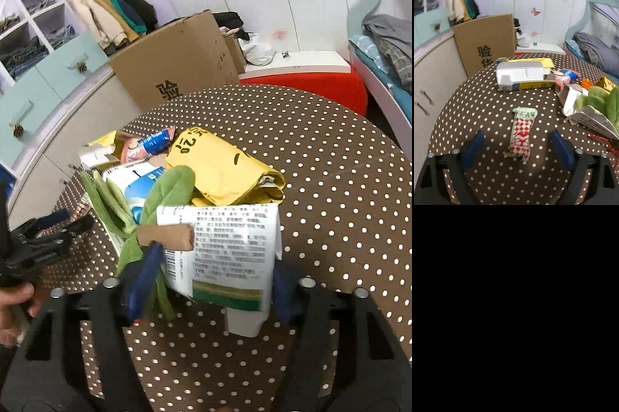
Determine whether the crumpled yellow bag seen at x=225, y=165 is located at a distance greater than 6 cm from the camera. Answer yes or no. yes
Checking: how far is the flattened white carton seen at x=225, y=254 from my camera right now? roughly 9.6 cm
Which is closer: the spot at x=153, y=90, the spot at x=274, y=192? the spot at x=274, y=192
